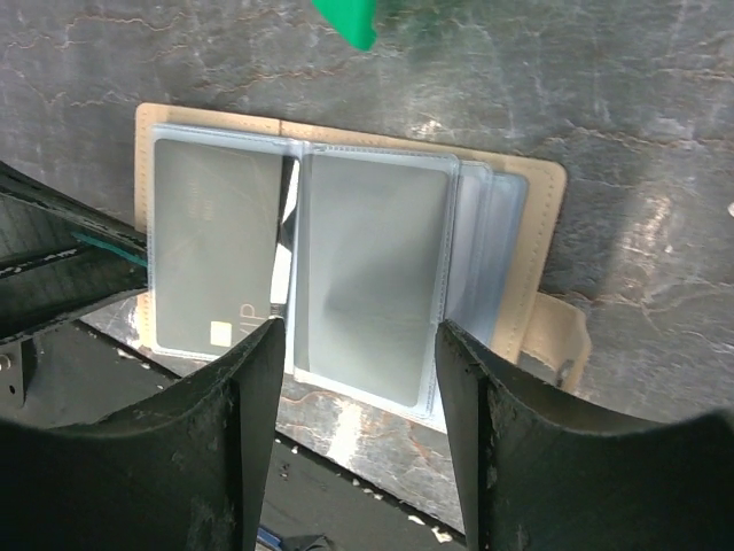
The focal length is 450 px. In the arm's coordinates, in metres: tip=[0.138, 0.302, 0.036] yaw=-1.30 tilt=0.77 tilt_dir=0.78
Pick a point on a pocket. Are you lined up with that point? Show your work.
Pocket: at (373, 270)
Spot straight below the gripper: (375, 317)
Error right in the image ≈ 0.000 m
Error up in the image ≈ 0.018 m
Image right, in the arm's axes = (cos(yaw), sin(yaw)) = (cos(-1.30), sin(-1.30)) = (0.267, -0.964)
Image up, in the arm's axes = (-sin(yaw), cos(yaw)) = (0.964, 0.267)
Move = error right × image right + error up × image up = 0.000 × (0.267, -0.964) + 0.018 × (0.964, 0.267) = (0.017, 0.005) m
Target = tip + move = (0.138, 0.302) + (0.017, 0.005) = (0.155, 0.307) m
Length of the move = √(0.017² + 0.005²) = 0.018 m
Lined up (within 0.02 m)? 0.018 < 0.02, so yes
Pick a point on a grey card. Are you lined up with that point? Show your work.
Grey card: at (217, 260)
Spot straight below the gripper: (375, 317)
Error right in the image ≈ -0.062 m
Error up in the image ≈ 0.018 m
Image right, in the arm's axes = (cos(yaw), sin(yaw)) = (cos(-1.30), sin(-1.30)) = (0.267, -0.964)
Image up, in the arm's axes = (-sin(yaw), cos(yaw)) = (0.964, 0.267)
Move = error right × image right + error up × image up = -0.062 × (0.267, -0.964) + 0.018 × (0.964, 0.267) = (0.001, 0.065) m
Target = tip + move = (0.138, 0.302) + (0.001, 0.065) = (0.139, 0.367) m
Length of the move = √(0.001² + 0.065²) = 0.065 m
Lined up (within 0.02 m)? 0.065 ≥ 0.02, so no
